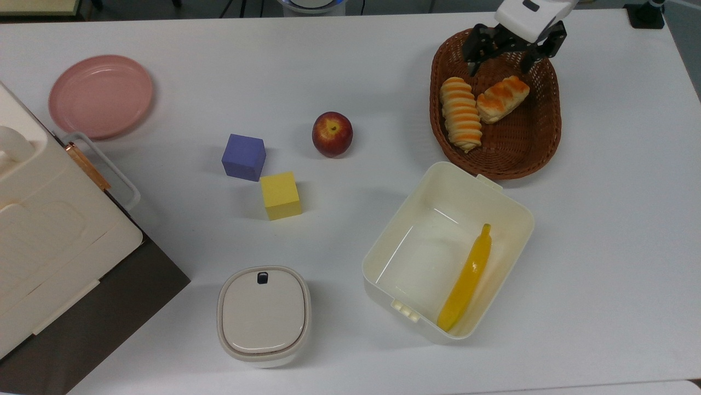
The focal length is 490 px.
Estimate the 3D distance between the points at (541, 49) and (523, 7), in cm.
18.9
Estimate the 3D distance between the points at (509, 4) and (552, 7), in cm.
5.3
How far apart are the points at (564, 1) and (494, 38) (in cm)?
12.9
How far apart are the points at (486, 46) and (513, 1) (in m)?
0.14
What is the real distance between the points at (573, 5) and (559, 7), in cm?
3.7
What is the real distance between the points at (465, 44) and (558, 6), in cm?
17.1
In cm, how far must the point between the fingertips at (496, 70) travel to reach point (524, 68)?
4.5
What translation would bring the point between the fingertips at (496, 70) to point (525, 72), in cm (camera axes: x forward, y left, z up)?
-0.5, -4.6, -0.4
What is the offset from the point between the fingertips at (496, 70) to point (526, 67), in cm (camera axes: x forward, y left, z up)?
-1.4, -4.5, 0.1
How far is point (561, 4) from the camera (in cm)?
61.3
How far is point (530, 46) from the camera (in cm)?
74.1
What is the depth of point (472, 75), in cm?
80.8
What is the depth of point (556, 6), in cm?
61.3
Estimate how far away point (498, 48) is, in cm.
74.3
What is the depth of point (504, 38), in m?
0.73
